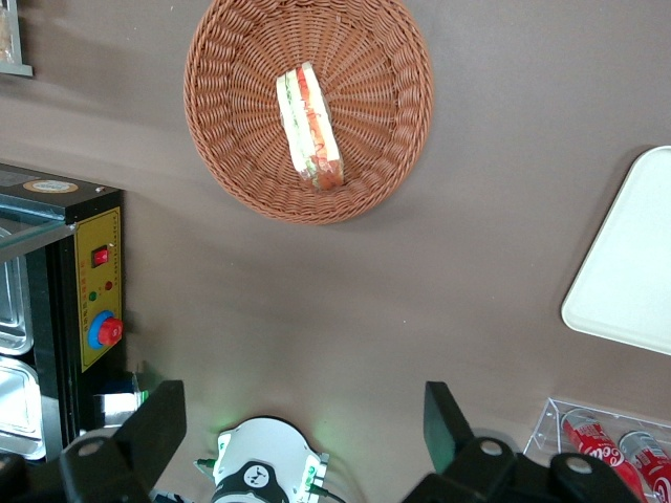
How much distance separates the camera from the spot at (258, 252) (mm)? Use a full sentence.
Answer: The spot at (258, 252) is at a depth of 608 millimetres.
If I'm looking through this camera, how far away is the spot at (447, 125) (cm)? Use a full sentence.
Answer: The spot at (447, 125) sits 51.5 centimetres from the camera.
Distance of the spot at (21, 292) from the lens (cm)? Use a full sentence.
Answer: From the viewpoint of this photo, the spot at (21, 292) is 52.5 centimetres away.
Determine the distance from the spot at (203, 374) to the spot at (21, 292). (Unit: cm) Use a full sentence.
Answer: The actual distance between the spot at (203, 374) and the spot at (21, 292) is close to 29.6 centimetres.
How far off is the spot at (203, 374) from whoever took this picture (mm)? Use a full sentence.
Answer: The spot at (203, 374) appears at a camera distance of 701 millimetres.
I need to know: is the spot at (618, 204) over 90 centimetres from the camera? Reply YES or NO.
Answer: NO
